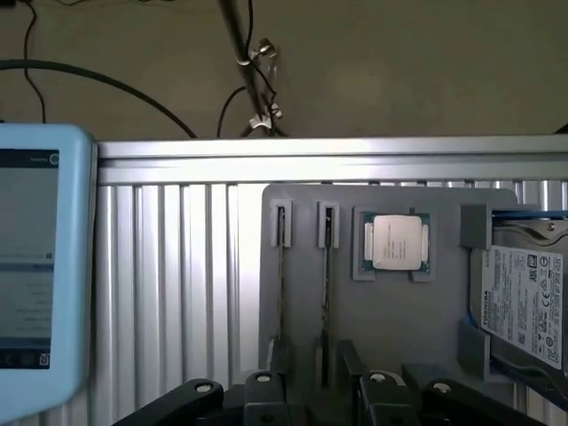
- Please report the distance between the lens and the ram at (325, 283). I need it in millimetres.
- ~278 millimetres.
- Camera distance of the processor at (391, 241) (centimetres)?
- ~27.0 centimetres.
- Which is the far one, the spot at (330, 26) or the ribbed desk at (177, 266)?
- The spot at (330, 26).
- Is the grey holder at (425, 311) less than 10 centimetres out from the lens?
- Nope.
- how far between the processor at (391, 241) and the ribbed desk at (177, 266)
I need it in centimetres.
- ~17.6 centimetres.
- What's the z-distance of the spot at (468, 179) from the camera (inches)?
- ~11.5 inches.
